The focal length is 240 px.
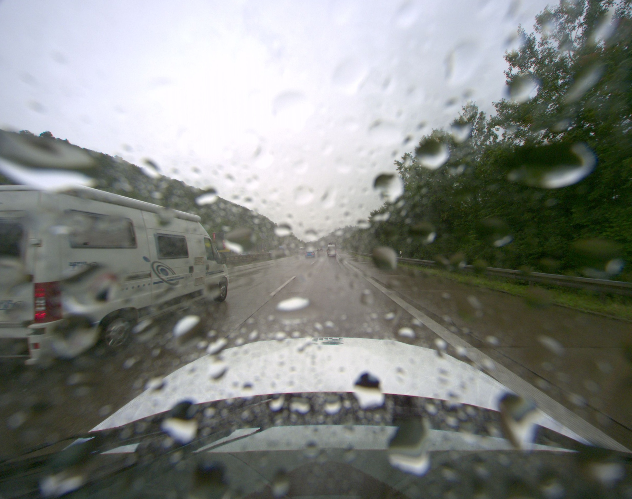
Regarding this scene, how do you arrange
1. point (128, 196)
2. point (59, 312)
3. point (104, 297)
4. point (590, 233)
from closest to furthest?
1. point (59, 312)
2. point (104, 297)
3. point (128, 196)
4. point (590, 233)

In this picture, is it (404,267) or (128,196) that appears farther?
(404,267)

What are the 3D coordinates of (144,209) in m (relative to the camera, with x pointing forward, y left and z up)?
(4.37, 3.24, 0.70)

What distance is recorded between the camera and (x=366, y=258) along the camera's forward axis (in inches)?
1400

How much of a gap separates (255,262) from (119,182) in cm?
3034

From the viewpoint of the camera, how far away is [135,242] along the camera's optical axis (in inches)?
169

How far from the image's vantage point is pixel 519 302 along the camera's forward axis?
6.27 m

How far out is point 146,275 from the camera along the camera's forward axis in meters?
4.15

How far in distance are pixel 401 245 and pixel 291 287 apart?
22545 millimetres

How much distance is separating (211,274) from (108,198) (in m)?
2.82

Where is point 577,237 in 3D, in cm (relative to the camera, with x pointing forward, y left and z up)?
(911, -988, 40)

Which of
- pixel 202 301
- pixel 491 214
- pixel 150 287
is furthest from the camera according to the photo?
pixel 491 214

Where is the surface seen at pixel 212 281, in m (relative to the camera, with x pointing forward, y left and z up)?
(6.29, 2.86, -0.87)

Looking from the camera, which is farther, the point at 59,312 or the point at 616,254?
the point at 616,254

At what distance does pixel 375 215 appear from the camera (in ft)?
157

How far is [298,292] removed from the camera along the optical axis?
8.20m

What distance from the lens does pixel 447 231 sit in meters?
20.4

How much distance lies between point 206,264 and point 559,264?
48.3 feet

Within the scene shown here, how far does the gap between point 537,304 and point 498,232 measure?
31.7 feet

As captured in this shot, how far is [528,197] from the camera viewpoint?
11495 mm

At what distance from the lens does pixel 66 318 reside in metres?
2.86

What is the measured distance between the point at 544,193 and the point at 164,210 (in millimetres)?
14872

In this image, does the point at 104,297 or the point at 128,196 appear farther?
the point at 128,196
